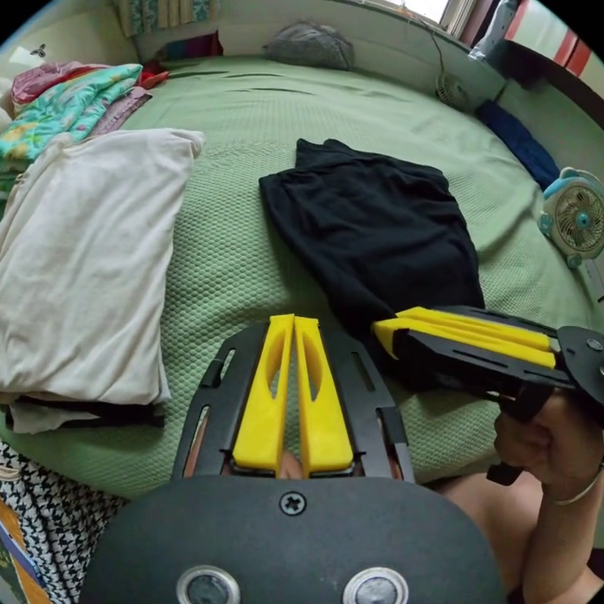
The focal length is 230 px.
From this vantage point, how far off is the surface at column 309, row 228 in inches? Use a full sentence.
As far as I can tell, the surface at column 309, row 228 is 9.7 inches from the camera.
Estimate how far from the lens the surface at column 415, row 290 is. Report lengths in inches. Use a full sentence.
The distance between the lens and the surface at column 415, row 290 is 9.7 inches.
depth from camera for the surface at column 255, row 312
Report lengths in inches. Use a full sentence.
The z-distance from the camera to the surface at column 255, row 312 is 8.2 inches.
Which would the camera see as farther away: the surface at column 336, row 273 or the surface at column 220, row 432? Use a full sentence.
Comparing the surface at column 336, row 273 with the surface at column 220, row 432, the object at greater depth is the surface at column 336, row 273.
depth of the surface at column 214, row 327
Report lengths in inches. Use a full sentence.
The surface at column 214, row 327 lies at roughly 7.9 inches from the camera.
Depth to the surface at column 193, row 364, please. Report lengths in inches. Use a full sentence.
From the viewpoint of this photo, the surface at column 193, row 364 is 7.5 inches away.
